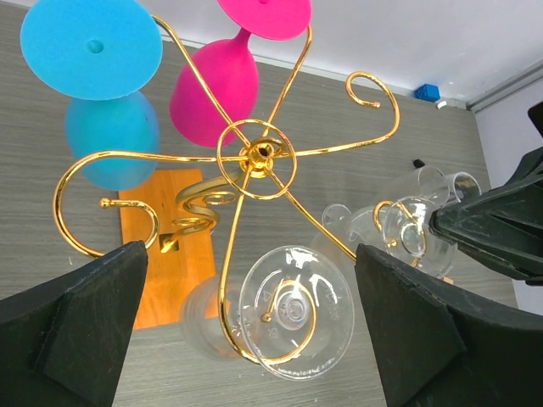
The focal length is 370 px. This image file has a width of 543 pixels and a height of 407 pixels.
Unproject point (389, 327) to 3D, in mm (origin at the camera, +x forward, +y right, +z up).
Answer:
(114, 36, -38)

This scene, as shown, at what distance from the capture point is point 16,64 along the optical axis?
0.493m

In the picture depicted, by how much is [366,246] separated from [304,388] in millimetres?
478

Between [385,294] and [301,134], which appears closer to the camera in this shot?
[385,294]

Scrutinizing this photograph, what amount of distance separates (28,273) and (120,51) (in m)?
0.355

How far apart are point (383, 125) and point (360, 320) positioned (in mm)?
396

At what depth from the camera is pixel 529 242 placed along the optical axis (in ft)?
0.795

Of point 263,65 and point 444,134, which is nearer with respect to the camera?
point 263,65

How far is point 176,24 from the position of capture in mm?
599

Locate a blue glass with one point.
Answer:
(96, 51)

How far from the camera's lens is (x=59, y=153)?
48.6 centimetres

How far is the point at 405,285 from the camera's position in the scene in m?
0.101

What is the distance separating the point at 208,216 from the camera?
1.217 feet

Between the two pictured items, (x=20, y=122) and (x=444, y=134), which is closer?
(x=20, y=122)

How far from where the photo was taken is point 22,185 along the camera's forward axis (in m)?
0.456

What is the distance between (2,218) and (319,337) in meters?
0.437

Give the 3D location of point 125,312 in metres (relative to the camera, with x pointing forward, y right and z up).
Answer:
(0.123, -0.050, -0.037)

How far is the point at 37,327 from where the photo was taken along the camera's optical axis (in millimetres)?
73
